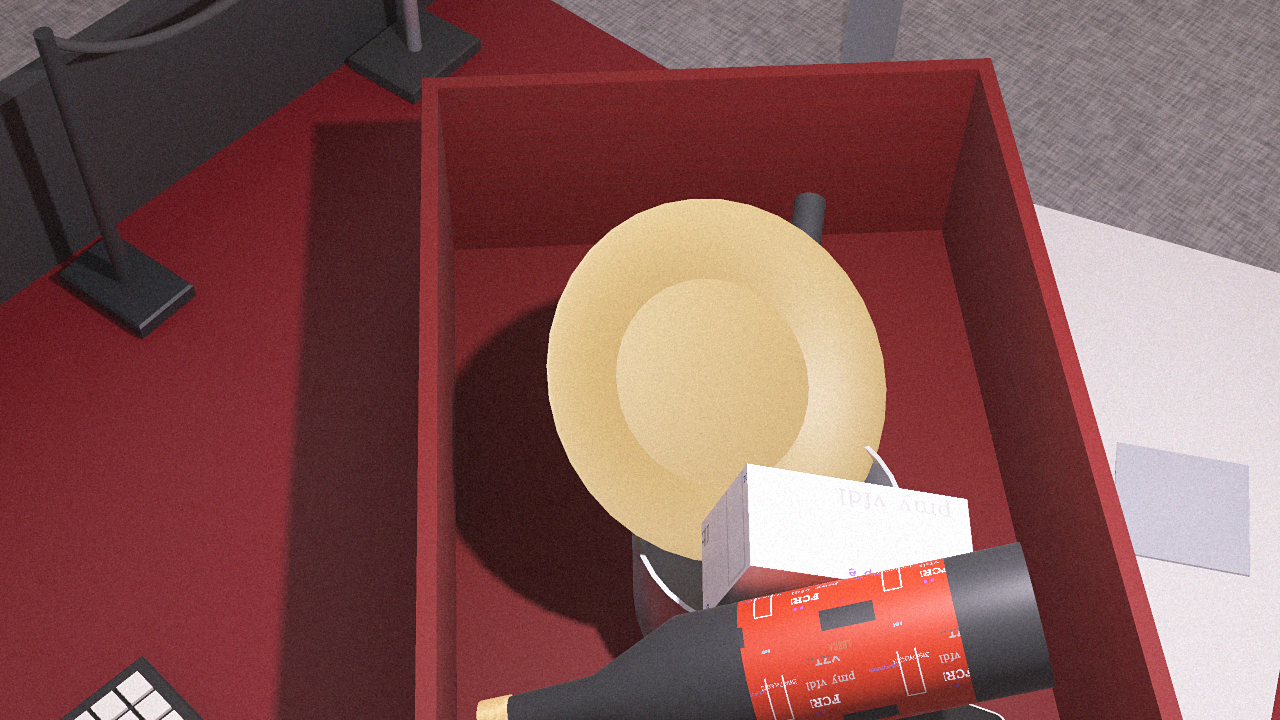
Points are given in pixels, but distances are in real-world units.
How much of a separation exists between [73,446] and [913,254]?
63.4 centimetres

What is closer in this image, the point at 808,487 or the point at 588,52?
the point at 808,487

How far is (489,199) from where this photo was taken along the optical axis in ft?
4.162

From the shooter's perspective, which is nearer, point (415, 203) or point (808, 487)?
point (808, 487)

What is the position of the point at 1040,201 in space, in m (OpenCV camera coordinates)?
(0.565, -0.224, 2.413)

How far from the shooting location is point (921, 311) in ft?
4.199

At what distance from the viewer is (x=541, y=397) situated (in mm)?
1224

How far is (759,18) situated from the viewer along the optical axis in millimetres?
2643

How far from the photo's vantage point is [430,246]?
1.088 meters

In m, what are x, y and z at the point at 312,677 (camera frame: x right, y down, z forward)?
(-0.209, 0.202, 1.088)

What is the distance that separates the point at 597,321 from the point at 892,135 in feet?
1.066

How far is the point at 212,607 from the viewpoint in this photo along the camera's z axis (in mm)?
1118

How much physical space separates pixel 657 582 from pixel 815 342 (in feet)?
0.628

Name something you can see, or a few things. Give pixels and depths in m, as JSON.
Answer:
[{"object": "tile", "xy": [1185, 508], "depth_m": 1.176}]

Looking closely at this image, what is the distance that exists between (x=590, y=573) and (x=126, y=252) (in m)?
0.445

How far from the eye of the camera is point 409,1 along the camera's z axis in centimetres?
138.7

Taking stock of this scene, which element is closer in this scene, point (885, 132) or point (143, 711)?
point (143, 711)

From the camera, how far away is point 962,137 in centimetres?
125.2
